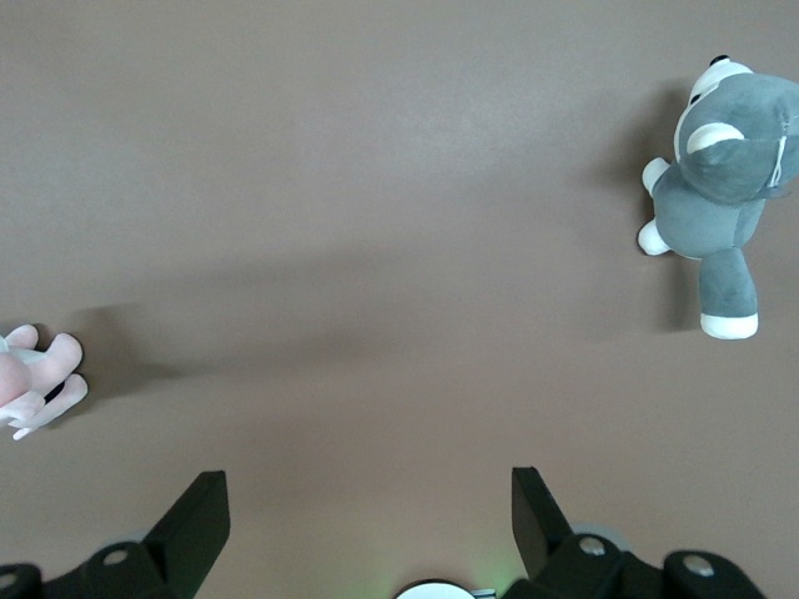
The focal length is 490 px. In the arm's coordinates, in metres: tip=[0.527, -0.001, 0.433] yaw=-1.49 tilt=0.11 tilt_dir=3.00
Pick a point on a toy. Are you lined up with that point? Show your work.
Toy: at (737, 136)
Spot straight below the gripper: (398, 270)
Error right in the image ≈ 0.295 m
Error up in the image ≈ 0.137 m
Image right, in the arm's axes = (cos(yaw), sin(yaw)) = (cos(-1.49), sin(-1.49)) = (0.081, -0.997)
Image up, in the arm's axes = (-sin(yaw), cos(yaw)) = (0.997, 0.081)
Move = error right * image right + error up * image up = 0.295 * (0.081, -0.997) + 0.137 * (0.997, 0.081) = (0.160, -0.283) m
Goal = tip + move = (0.527, -0.001) + (0.160, -0.283) = (0.687, -0.284) m
Distance to move = sqrt(0.160^2 + (-0.283)^2) = 0.325 m
Lined up (within 0.02 m)? 0.325 >= 0.02, so no
